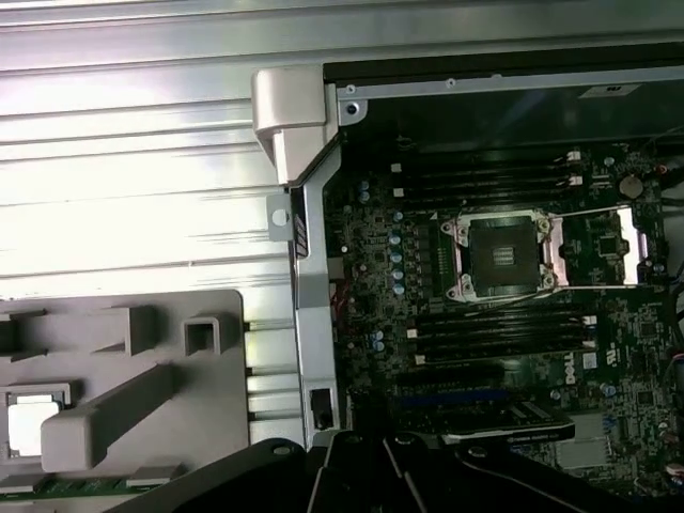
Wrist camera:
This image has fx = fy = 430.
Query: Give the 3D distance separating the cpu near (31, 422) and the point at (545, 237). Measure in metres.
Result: Approx. 0.45 m
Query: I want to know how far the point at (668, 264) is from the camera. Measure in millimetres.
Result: Approx. 371 mm
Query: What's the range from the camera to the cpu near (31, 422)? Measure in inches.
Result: Approx. 14 in
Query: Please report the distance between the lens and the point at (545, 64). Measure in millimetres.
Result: Approx. 208 mm
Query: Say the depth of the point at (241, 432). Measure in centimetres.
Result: Approx. 36 cm
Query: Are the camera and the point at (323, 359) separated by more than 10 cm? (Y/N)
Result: Y
